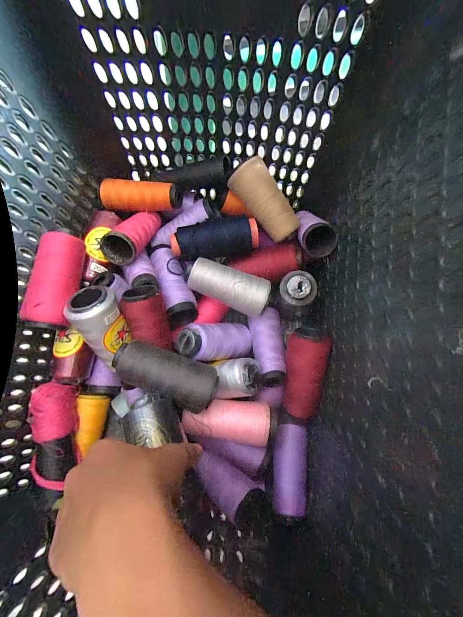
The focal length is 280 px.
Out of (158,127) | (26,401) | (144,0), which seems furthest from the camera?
(158,127)

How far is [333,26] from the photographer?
0.251m

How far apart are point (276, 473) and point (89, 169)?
46.1 cm

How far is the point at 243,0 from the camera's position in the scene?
245mm

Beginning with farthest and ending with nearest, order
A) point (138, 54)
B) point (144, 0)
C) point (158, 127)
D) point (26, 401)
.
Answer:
point (158, 127) > point (26, 401) > point (138, 54) > point (144, 0)

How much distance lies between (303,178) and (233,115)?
0.423ft

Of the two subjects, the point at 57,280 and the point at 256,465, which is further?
the point at 256,465

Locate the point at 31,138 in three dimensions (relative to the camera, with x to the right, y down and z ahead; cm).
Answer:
(-20.6, -17.4, 29.1)

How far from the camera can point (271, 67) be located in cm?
29.0

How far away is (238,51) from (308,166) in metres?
0.158

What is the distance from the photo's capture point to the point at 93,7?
9.82 inches

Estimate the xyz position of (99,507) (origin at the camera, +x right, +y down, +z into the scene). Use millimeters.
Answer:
(-67, 101, 144)

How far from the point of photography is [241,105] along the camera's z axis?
32.9cm

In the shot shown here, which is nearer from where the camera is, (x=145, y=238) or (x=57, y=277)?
(x=57, y=277)

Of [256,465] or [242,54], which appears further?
[256,465]

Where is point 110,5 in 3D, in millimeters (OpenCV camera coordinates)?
(-106, -266, 249)

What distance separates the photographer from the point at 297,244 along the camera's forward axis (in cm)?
39.2

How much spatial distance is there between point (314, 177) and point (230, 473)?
40.8 cm

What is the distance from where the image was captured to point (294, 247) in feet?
1.287

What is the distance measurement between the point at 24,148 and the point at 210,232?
0.215m

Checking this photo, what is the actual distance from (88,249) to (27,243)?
0.064 metres

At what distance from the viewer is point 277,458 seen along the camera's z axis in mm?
356

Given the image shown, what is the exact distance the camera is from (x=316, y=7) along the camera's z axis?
0.793 feet
